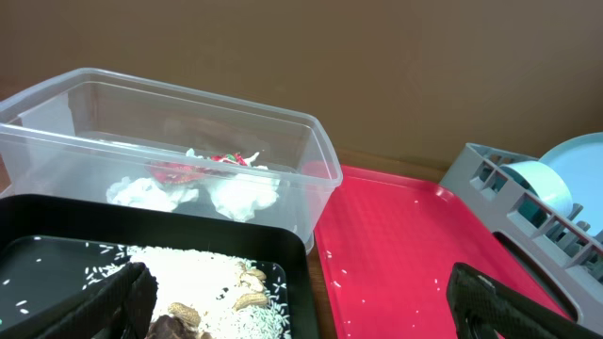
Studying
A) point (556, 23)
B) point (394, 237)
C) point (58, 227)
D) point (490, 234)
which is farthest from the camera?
point (556, 23)

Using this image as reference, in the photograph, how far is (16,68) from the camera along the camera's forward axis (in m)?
0.518

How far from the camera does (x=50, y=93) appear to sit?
32.6cm

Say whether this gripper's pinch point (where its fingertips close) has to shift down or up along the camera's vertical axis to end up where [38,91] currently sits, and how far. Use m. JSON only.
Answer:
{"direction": "up", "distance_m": 0.114}

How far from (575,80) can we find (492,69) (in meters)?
0.197

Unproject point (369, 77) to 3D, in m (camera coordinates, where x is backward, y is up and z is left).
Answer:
(-0.590, 0.180, -0.132)

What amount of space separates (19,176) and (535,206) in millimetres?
606

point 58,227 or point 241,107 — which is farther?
point 241,107

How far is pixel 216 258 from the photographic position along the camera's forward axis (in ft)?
1.006

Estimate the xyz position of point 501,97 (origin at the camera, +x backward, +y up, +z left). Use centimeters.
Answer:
(-64.2, 15.5, -42.4)

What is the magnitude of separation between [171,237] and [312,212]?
0.472ft

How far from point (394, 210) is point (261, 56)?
353 millimetres

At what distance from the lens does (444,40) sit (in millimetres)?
570

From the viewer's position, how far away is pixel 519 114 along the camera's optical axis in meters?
0.666

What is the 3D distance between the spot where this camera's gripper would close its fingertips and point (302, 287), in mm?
195

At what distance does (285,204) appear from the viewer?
309mm

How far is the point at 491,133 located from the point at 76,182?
2.488 feet

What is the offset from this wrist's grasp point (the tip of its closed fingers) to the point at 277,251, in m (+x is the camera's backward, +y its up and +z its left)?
(-0.224, -0.051, 0.024)

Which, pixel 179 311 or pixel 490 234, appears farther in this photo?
pixel 490 234

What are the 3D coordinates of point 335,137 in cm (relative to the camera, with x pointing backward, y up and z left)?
(-64.9, 6.9, -7.2)

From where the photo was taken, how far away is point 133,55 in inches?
20.75

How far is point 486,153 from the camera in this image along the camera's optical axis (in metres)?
0.588

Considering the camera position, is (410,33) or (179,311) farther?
(410,33)

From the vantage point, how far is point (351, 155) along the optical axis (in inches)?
24.60

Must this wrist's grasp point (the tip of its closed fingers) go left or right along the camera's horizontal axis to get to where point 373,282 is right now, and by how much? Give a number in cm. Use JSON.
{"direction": "right", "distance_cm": 8.1}

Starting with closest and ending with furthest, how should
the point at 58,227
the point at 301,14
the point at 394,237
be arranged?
the point at 58,227
the point at 394,237
the point at 301,14

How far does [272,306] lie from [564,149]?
601 mm
